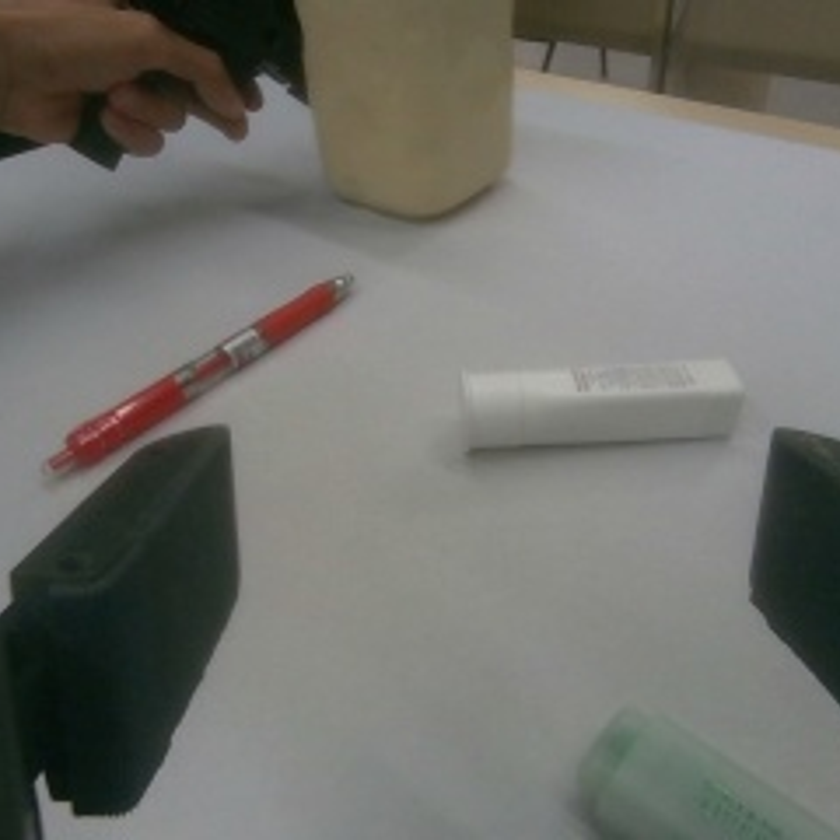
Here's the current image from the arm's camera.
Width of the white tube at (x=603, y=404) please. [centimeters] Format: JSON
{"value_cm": 2.4}
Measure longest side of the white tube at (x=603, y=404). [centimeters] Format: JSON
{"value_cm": 8.8}
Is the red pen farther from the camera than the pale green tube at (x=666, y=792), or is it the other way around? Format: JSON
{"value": "red pen"}
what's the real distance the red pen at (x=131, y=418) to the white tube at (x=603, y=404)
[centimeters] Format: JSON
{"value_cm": 16.2}
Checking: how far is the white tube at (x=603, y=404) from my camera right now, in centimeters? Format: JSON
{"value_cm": 23.9}
